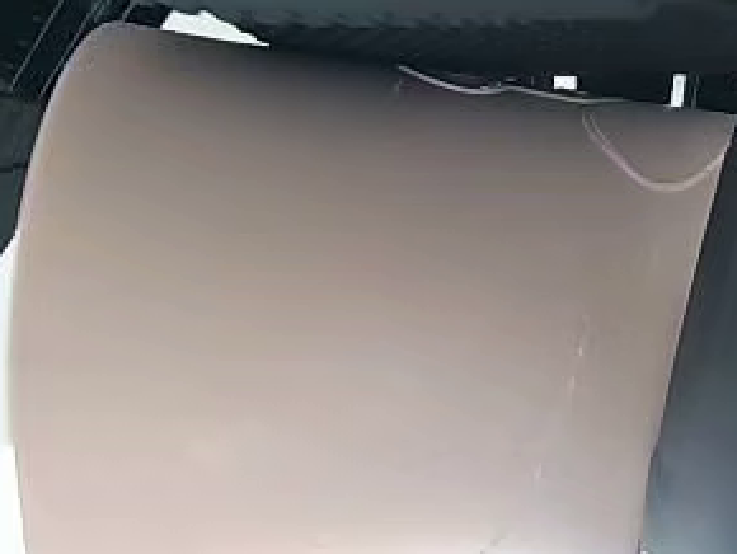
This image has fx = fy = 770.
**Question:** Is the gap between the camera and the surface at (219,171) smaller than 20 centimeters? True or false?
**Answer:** true

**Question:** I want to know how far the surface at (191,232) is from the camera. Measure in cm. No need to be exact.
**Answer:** 9 centimeters

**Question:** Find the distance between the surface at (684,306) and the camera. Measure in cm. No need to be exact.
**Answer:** 8 centimeters

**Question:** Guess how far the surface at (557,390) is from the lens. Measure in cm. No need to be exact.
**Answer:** 8 centimeters

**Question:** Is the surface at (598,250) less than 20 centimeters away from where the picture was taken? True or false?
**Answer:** true

